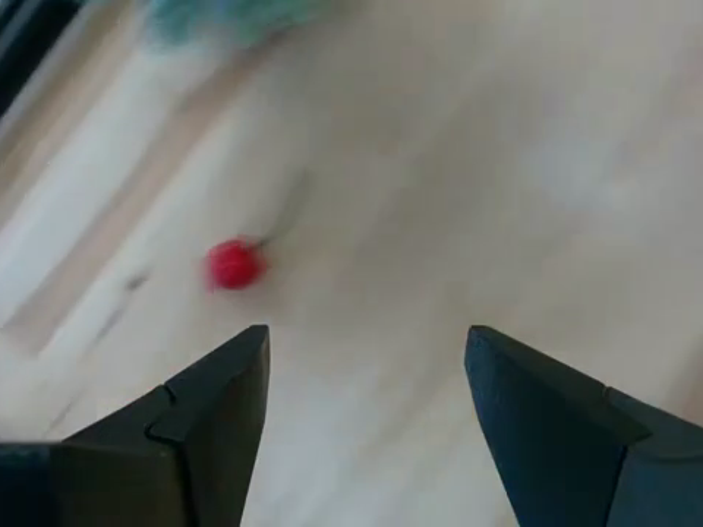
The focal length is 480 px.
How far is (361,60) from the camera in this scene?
22.3cm

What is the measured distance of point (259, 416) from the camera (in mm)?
94

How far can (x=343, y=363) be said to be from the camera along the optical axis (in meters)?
0.218

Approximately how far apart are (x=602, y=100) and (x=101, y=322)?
0.833ft

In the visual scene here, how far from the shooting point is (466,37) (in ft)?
0.714

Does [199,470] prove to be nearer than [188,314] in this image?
Yes

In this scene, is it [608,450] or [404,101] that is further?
[404,101]

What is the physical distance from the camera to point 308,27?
0.226 meters

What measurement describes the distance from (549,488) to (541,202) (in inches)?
6.22

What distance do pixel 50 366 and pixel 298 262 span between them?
0.136 metres

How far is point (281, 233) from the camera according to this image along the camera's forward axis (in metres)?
0.223

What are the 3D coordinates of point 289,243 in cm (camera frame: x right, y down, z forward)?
(-2.9, -0.9, 22.2)

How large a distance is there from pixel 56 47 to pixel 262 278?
0.164 m

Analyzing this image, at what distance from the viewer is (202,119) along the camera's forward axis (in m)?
0.229

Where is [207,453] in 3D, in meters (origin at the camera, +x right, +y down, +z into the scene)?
(-0.020, 0.026, 0.065)

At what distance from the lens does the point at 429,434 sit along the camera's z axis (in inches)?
8.35

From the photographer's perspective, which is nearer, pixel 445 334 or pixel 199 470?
pixel 199 470

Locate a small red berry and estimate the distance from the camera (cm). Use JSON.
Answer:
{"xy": [235, 264], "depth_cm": 21.0}
